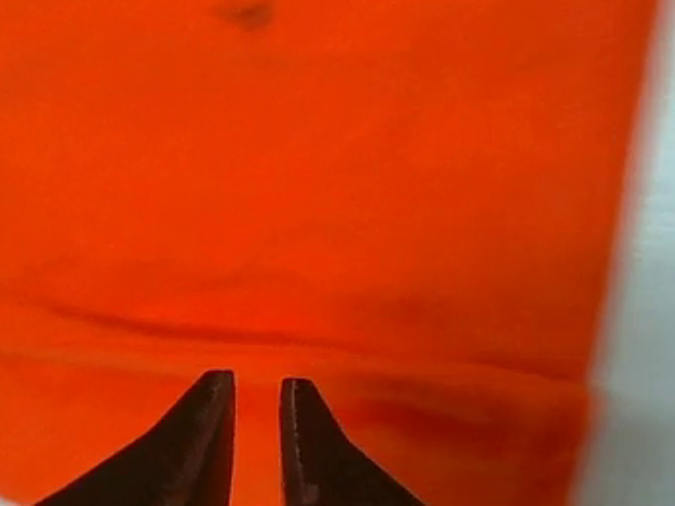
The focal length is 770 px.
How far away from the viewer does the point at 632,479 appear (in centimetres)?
19.7

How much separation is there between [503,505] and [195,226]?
0.117m

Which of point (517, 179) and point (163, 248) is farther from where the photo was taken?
point (163, 248)

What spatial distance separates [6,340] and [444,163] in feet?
0.517

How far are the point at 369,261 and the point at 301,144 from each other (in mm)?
37

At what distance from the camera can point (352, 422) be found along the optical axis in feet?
0.710

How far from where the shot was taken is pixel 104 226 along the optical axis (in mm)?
236

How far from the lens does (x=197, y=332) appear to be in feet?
0.756

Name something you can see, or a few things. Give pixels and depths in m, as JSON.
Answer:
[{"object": "orange t-shirt", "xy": [208, 87], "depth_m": 0.218}]

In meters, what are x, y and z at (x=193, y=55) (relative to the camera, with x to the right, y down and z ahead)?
(-0.041, -0.055, 0.217)

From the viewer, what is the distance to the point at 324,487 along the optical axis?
0.293ft

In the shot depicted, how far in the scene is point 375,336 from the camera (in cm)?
21.3

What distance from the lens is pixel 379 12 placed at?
0.200 meters

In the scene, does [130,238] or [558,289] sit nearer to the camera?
[558,289]

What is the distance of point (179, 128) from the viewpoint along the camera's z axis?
222 mm

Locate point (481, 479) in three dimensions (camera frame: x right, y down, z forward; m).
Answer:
(0.039, 0.062, 0.208)

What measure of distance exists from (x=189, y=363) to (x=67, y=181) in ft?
0.226

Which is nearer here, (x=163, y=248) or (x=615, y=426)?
(x=615, y=426)
